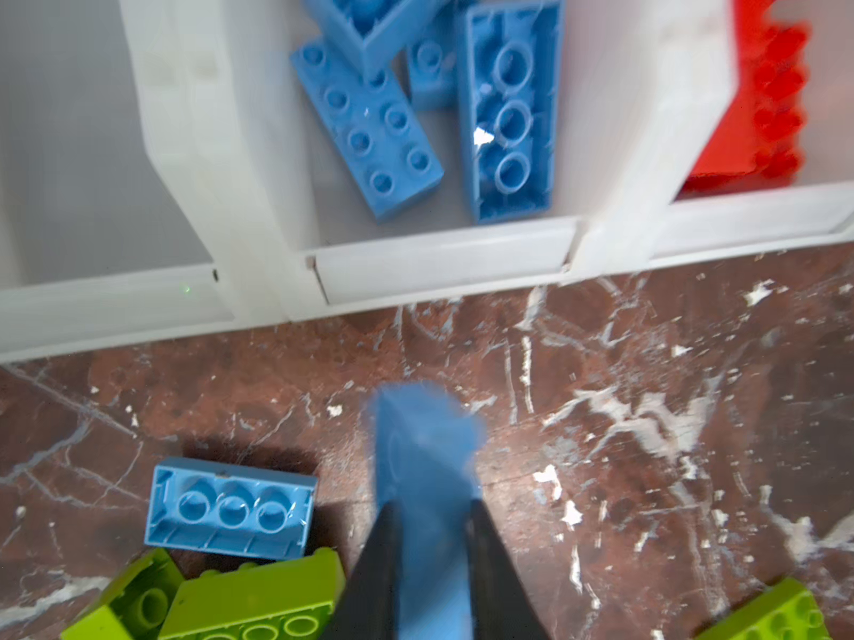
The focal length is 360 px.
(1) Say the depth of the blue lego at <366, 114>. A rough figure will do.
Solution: 133 mm
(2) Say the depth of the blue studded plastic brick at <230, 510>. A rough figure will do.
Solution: 157 mm
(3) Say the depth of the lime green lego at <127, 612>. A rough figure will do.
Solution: 137 mm
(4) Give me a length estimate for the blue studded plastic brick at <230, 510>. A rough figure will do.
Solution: 65 mm
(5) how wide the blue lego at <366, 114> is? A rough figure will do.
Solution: 31 mm
